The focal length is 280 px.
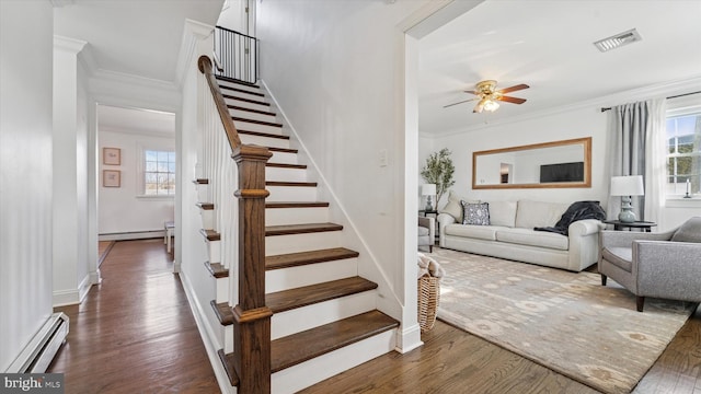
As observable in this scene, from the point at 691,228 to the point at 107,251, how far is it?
306 inches

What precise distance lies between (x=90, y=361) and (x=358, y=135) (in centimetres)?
223

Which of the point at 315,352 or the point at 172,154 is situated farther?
the point at 172,154

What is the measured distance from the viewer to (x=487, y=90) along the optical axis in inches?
143

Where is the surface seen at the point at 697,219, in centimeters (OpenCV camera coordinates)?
(338, 22, 273)

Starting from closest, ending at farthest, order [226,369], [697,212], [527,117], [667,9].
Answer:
[226,369], [667,9], [697,212], [527,117]

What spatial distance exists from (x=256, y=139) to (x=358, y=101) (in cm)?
142

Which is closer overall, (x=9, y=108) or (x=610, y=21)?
(x=9, y=108)

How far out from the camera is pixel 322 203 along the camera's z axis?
2.57 m

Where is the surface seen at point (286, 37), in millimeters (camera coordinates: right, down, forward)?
(-817, -2033, 3580)

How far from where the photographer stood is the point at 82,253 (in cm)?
286

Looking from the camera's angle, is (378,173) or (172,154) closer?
(378,173)

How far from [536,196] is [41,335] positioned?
20.5 ft

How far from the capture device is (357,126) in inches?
86.0

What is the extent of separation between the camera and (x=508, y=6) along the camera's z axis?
2.25 m

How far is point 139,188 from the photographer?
6289mm

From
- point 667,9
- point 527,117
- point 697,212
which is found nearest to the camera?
point 667,9

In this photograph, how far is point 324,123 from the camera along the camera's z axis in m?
2.66

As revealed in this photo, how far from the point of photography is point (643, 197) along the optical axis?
392 cm

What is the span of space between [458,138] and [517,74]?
110 inches

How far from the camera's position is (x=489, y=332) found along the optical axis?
2.02 metres

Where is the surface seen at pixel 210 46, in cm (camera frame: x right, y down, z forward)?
(-122, -132, 246)

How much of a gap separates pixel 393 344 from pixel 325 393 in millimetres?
544
